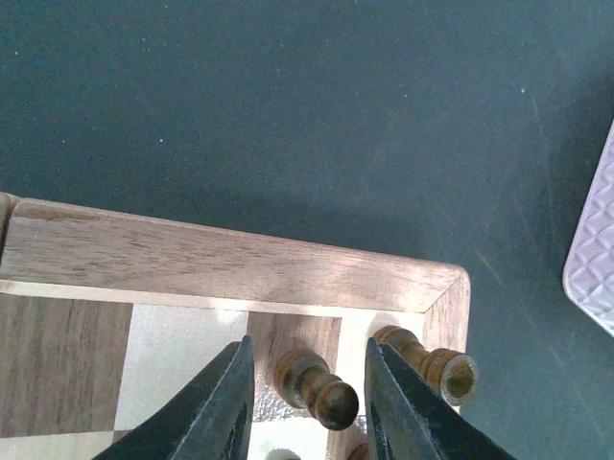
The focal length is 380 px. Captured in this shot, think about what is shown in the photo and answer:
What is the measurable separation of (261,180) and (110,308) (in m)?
0.065

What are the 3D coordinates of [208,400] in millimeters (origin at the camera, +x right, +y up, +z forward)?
(-17, -28, 63)

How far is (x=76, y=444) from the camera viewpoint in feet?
0.284

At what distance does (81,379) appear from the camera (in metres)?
0.087

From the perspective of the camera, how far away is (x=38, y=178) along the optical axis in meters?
0.106

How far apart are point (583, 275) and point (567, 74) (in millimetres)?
114

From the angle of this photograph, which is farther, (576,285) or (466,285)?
(576,285)

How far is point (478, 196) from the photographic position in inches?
7.03

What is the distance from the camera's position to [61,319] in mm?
86

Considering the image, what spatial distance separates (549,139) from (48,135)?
22.8 centimetres

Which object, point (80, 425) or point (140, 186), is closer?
point (80, 425)

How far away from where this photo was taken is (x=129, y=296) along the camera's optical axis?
0.092 meters

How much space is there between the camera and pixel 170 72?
121 mm

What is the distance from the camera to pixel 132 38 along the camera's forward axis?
11.7 centimetres

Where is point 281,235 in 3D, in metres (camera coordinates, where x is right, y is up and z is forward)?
(-0.010, -0.001, 0.136)

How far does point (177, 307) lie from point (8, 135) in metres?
0.068

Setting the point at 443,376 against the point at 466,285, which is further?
the point at 466,285

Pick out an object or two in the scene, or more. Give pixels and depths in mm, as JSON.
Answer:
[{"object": "board", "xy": [192, 264], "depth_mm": 99}]
